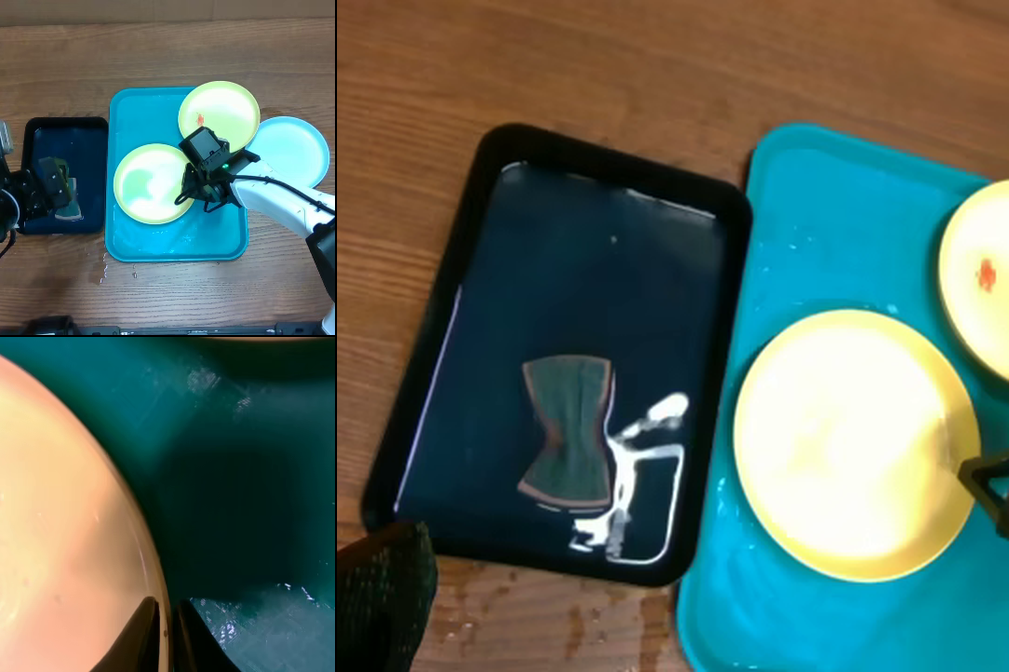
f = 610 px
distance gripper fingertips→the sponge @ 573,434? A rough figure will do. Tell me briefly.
12 inches in a straight line.
